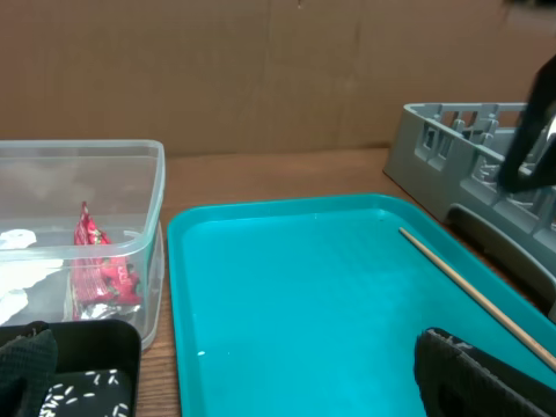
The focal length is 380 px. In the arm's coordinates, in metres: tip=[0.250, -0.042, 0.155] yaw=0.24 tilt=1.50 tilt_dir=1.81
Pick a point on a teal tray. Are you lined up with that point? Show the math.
Teal tray: at (309, 293)
Spot straight below the gripper: below the image
Error right in the image ≈ 0.073 m
Error up in the image ≈ 0.194 m
Image right, in the arm's axes = (cos(yaw), sin(yaw)) = (cos(0.24), sin(0.24)) = (0.971, 0.238)
Image up, in the arm's axes = (-sin(yaw), cos(yaw)) = (-0.238, 0.971)
Move = error right * image right + error up * image up = 0.073 * (0.971, 0.238) + 0.194 * (-0.238, 0.971) = (0.025, 0.206) m
Target = tip + move = (0.250, -0.042) + (0.025, 0.206) = (0.275, 0.164) m
Distance to move = sqrt(0.025^2 + 0.206^2) = 0.208 m
Lined up (within 0.02 m)? 0.208 >= 0.02, so no
